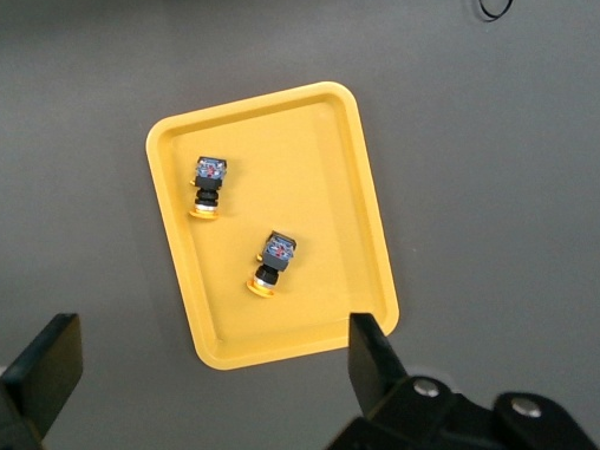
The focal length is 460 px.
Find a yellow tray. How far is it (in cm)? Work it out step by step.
Location: (292, 145)
Edges: (245, 101), (303, 354)
Apparent size = sqrt((303 - 245)**2 + (354 - 101)**2) = 260 px
Actual size ~ 33.3 cm
Distance = focal length * actual size / apparent size = 460 * 33.3 / 260 = 58.9 cm
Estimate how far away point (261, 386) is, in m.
0.63
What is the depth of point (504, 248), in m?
0.59
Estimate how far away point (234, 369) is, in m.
0.60
